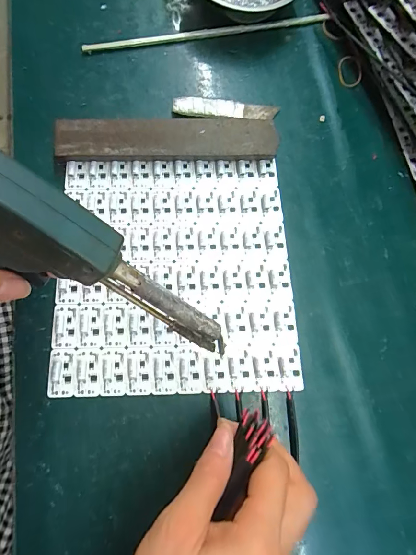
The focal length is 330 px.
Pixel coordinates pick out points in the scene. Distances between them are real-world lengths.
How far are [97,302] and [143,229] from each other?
0.245 feet

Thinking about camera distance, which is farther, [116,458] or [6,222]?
[116,458]

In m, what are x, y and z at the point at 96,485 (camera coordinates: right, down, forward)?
(-0.082, 0.147, 0.247)

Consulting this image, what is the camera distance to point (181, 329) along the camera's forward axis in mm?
224

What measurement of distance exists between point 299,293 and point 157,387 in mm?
140

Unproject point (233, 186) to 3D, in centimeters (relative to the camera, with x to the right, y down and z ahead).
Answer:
(2.3, -8.6, 30.7)

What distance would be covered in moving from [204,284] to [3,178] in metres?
0.176

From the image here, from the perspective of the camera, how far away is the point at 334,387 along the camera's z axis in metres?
0.285

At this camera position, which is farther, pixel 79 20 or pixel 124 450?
pixel 79 20

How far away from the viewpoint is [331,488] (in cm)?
26.7

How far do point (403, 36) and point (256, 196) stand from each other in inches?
7.89

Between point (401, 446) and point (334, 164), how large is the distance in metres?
0.240

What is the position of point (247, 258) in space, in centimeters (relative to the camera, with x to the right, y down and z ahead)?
(3.3, -1.8, 29.6)

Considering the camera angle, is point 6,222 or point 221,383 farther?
point 221,383

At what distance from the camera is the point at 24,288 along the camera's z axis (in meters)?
0.196

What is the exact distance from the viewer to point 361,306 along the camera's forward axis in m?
0.303

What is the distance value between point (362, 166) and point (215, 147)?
0.476ft

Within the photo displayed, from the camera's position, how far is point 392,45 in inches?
12.67

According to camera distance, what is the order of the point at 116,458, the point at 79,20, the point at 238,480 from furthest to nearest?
the point at 79,20 > the point at 116,458 > the point at 238,480

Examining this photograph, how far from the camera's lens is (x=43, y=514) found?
0.782 feet

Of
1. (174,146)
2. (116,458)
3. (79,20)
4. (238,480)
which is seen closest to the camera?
(238,480)

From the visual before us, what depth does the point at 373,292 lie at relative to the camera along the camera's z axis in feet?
1.003

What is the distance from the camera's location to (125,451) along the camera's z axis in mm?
254
